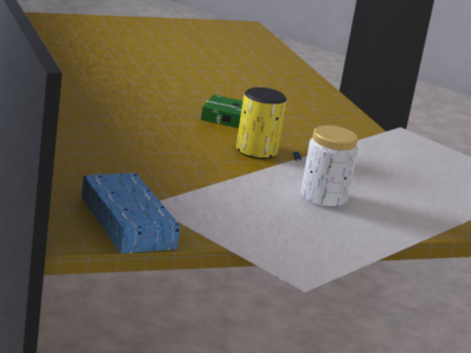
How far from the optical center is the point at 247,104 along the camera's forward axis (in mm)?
2041

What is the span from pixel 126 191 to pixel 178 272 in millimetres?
1473

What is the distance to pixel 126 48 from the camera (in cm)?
253.6

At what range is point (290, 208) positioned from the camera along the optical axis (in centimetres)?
189.6

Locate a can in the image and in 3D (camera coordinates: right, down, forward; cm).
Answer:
(260, 123), at (4.4, -9.2, 203.8)

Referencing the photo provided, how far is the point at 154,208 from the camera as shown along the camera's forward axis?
1731 millimetres

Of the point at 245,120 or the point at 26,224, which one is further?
the point at 245,120

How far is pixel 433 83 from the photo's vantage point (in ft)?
16.823

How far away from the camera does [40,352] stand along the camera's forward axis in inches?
108.88

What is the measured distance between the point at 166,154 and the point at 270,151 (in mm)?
183

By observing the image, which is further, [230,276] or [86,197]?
[230,276]

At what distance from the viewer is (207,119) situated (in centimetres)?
219.9

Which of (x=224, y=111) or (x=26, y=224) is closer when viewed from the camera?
(x=26, y=224)

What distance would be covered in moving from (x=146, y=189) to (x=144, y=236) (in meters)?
0.132

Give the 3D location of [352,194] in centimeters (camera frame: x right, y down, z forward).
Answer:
(19.6, 3.0, 198.4)

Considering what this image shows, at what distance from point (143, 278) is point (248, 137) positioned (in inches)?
46.96

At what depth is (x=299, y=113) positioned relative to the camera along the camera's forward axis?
91.12 inches

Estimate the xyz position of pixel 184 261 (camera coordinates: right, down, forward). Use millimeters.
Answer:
(-74, 123, 1711)
